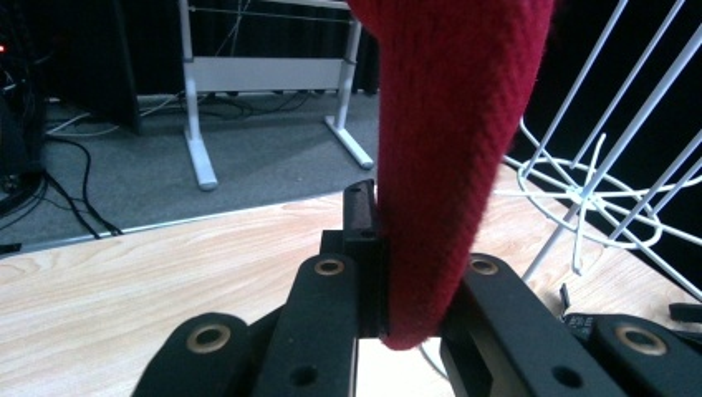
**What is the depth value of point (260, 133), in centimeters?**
roughly 183.8 centimeters

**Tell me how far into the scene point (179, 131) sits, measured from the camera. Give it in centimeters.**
roughly 170.9 centimeters

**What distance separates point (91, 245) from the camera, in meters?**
roughly 0.394 meters

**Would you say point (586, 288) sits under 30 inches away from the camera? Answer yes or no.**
yes

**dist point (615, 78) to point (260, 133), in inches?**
roughly 57.7 inches

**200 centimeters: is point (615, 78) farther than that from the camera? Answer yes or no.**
no

